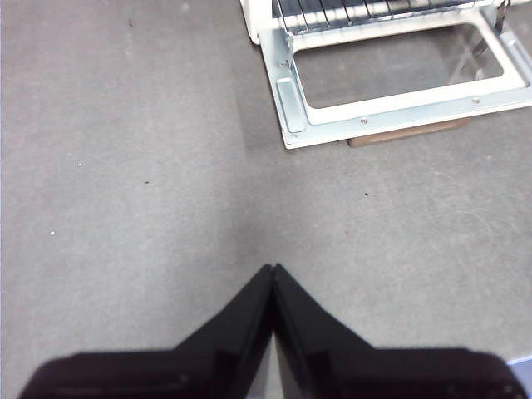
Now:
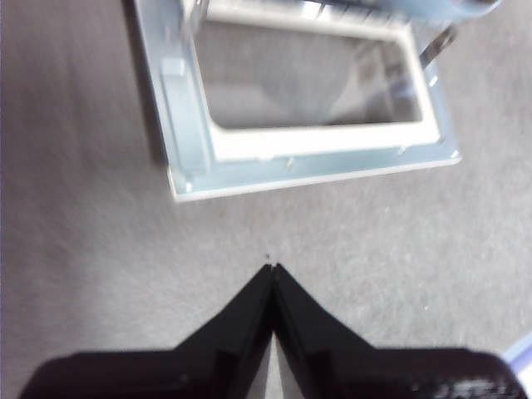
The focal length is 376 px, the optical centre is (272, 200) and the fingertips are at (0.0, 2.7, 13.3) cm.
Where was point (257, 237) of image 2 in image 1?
[357, 182]
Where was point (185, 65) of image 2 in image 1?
[291, 77]
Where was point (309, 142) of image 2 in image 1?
[384, 104]
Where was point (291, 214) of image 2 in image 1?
[385, 166]
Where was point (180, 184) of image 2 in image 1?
[289, 139]
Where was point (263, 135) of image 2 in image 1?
[345, 106]
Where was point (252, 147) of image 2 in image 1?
[338, 115]
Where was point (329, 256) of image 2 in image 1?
[425, 194]
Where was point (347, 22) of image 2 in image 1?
[414, 22]
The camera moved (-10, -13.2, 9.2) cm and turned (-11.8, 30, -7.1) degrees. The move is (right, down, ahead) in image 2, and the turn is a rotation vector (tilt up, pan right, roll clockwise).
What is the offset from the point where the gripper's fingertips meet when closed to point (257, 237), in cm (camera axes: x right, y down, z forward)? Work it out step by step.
Match in image 1: (357, 182)
Lens distortion: small
Without the rotation = (357, 182) rotated by (11.8, -30, 7.1) degrees = (161, 98)
Parallax in y = 98 - 237 = -139 px
Pixels from centre = 98 - 200 = -102 px
Depth = (focal length · move down - pixels from centre · move ahead) / parallax = (376 · (-13.2) - (-102) · 9.2) / (-139) = (-4963.2 - (-938.4)) / (-139) = -4024.8 / (-139) = 29.0 cm
Right of the camera = (x - centre x) · depth / focal length = (257 - 272) · 29.0 / 376 = -1.2 cm
Down from the camera = (y - centre y) · depth / focal length = (237 - 200) · 29.0 / 376 = 2.9 cm
From the fingertips = (right, down, depth) - fingertips = (-1.2, 2.9, 29.0) - (0.0, 2.7, 13.3) = (-1.2, 0.2, 15.7) cm
Would the fingertips close on that exact spot? no
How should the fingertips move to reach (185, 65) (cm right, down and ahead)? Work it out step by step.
Match in image 1: (291, 77)
Lens distortion: small
Without the rotation = (291, 77) rotated by (11.8, -30, 7.1) degrees = (96, -49)
Parallax in y = -49 - 65 = -114 px
Pixels from centre = -49 - 200 = -249 px
Depth = (focal length · move down - pixels from centre · move ahead) / parallax = (376 · (-13.2) - (-249) · 9.2) / (-114) = (-4963.2 - (-2290.8)) / (-114) = -2672.4 / (-114) = 23.4 cm
Right of the camera ≈ -5.3 cm
Down from the camera ≈ -8.3 cm
From the fingertips = (right, down, depth) - fingertips = (-5.3, -8.3, 23.4) - (0.0, 2.7, 13.3) = (-5.3, -11.0, 10.1) cm
Would the fingertips close on that exact spot? no
